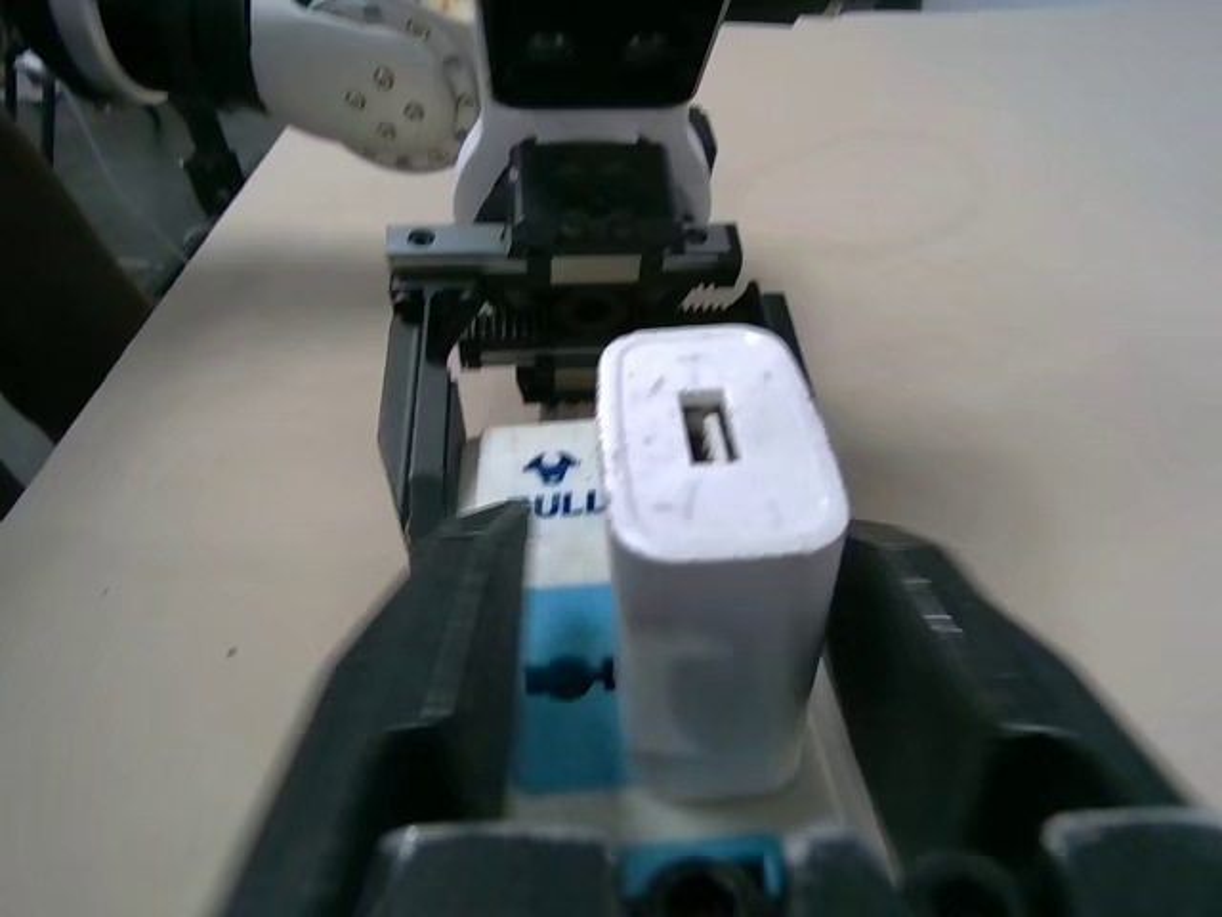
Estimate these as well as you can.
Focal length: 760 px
### teleop here, will the charger fit between the pads at 0.4 inches open?
no

### Next: overall length of the charger. I need it in inches. Reply in plain English.
It measures roughly 2.2 inches.

### What is the depth value of the charger? I need it in inches. Reply in plain English.
The charger sits about 2.7 inches away.

